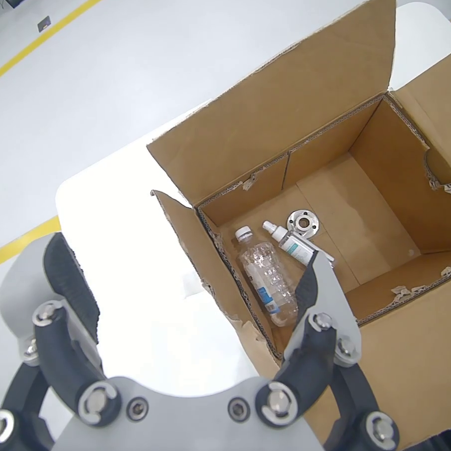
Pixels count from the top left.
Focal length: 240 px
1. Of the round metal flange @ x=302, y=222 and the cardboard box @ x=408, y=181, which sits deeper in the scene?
the round metal flange
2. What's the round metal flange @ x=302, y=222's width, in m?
0.058 metres
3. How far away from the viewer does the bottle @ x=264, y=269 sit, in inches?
16.3 inches
